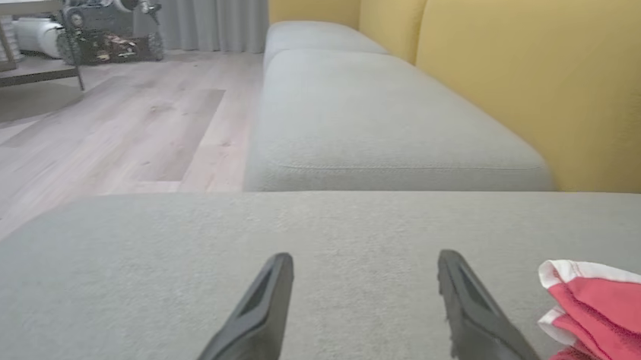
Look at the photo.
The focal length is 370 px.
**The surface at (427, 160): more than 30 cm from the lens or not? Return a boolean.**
true

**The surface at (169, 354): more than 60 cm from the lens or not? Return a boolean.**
false

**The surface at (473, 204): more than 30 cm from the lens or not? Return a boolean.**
true

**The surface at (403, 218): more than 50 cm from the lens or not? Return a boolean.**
false

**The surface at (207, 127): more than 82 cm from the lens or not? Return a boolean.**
true

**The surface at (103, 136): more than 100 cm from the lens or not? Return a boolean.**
true

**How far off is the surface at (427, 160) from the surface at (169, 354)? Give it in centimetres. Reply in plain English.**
Somewhere around 50.2 cm.

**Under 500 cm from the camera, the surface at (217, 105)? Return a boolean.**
true

